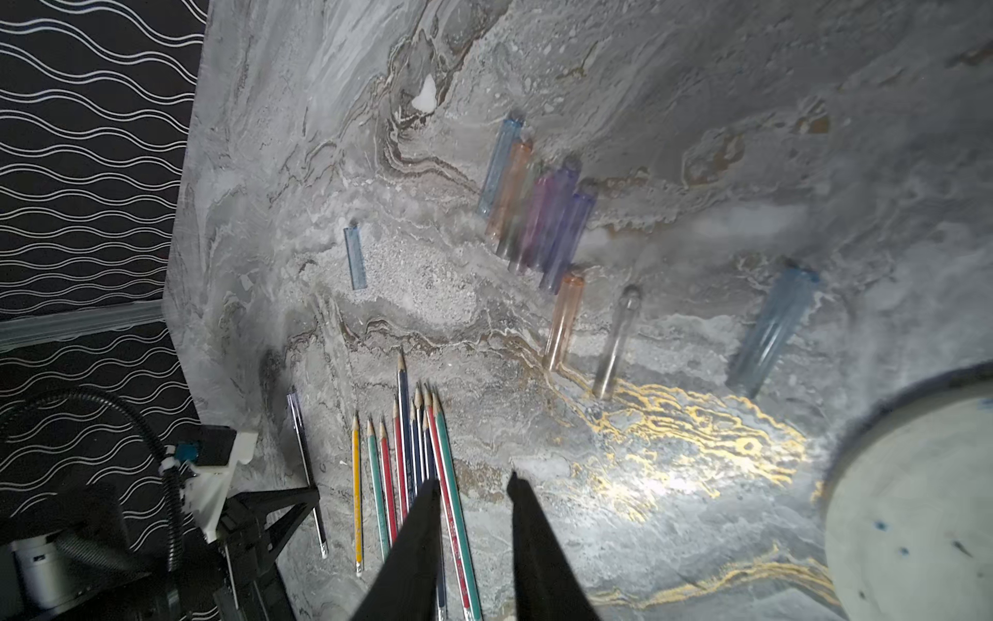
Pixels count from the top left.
The removed covers at pixel (543, 216) sideways from the fingers: how far, in inches? Digits only. Count right as positive. -> +1.2
on the wrist cam picture how far up or down is the removed covers at pixel (543, 216) from where the fingers aim
Use inches. Digits only. Use signs: + is down. -> -1.8
How much further along its pointing direction must the tool tip go to reach the level of the removed covers at pixel (543, 216), in inches? Digits only. -> 4.6
